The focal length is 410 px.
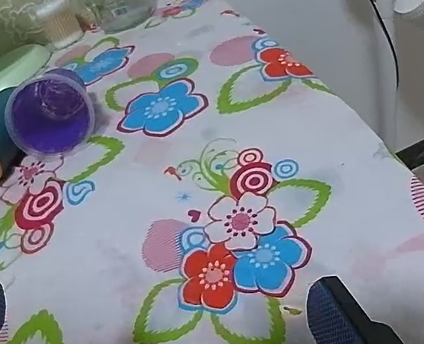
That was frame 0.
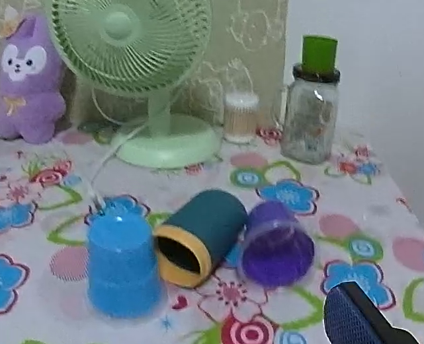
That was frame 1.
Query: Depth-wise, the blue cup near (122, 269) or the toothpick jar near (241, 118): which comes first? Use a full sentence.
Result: The blue cup near (122, 269) and the toothpick jar near (241, 118) differ in depth, and the closer of them is the blue cup.
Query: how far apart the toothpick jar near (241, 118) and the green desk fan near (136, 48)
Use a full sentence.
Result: The 3D distance between the toothpick jar near (241, 118) and the green desk fan near (136, 48) comes to 241 mm.
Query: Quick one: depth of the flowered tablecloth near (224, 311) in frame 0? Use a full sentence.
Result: Looking through the camera, the flowered tablecloth near (224, 311) in frame 0 is about 188 mm away.
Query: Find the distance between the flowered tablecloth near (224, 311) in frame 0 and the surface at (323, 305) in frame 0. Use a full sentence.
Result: The surface at (323, 305) in frame 0 lies at a distance from the flowered tablecloth near (224, 311) in frame 0 of about 87 mm.
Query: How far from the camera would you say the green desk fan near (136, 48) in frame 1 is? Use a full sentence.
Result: From where the picture was taken, the green desk fan near (136, 48) in frame 1 is about 472 mm away.
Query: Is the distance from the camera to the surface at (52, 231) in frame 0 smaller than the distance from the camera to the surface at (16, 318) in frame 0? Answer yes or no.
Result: No.
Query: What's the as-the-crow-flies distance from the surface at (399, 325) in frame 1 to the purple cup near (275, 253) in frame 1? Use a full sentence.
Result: Measured in 3D, the distance from the surface at (399, 325) in frame 1 to the purple cup near (275, 253) in frame 1 is 148 mm.
